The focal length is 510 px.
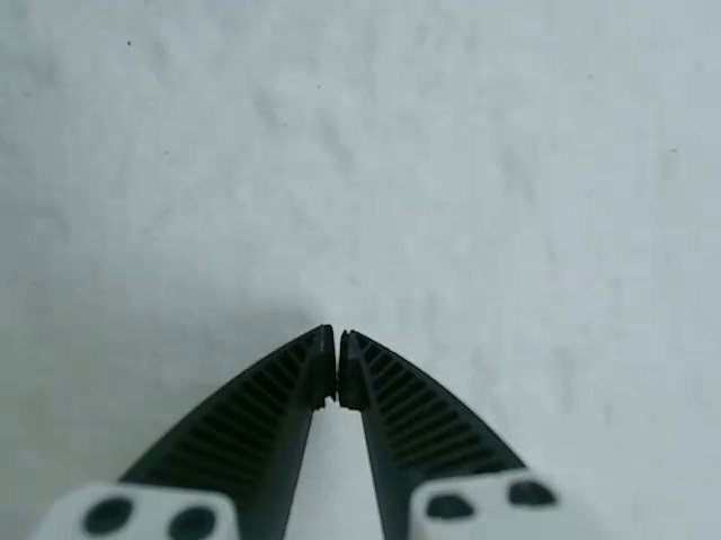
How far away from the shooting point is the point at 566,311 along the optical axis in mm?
153

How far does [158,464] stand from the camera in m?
0.085

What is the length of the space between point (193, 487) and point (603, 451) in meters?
0.121

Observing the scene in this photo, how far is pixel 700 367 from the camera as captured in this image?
0.158 m

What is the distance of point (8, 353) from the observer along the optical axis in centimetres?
12.9

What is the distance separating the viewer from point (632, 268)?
15.7 centimetres

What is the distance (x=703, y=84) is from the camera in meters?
0.165

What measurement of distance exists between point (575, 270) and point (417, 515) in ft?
0.338

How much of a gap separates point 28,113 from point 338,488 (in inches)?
5.10

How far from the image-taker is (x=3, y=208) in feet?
0.429

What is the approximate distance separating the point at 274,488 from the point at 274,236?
73 millimetres

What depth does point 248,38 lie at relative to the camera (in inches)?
5.61

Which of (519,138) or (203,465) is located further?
(519,138)

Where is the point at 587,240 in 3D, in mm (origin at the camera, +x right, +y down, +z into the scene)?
(65, -9, 155)

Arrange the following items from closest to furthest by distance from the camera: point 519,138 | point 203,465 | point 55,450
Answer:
point 203,465, point 55,450, point 519,138

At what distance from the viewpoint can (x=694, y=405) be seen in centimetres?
15.7

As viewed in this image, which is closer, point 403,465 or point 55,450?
point 403,465

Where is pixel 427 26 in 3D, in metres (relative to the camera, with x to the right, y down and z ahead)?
(0.016, -0.072, 0.150)

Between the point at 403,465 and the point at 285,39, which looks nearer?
the point at 403,465

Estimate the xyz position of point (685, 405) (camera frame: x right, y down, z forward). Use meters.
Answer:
(0.096, 0.042, 0.157)

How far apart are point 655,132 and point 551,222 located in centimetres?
4.7

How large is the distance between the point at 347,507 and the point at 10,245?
0.368ft

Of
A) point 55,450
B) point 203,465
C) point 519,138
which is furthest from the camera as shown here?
point 519,138
